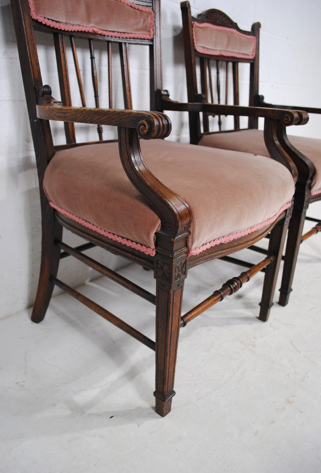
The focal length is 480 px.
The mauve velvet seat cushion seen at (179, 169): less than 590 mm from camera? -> no
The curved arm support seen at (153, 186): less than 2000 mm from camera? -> yes
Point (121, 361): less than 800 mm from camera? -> no
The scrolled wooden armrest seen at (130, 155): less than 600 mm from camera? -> no
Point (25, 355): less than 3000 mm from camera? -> yes
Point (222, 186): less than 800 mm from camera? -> no
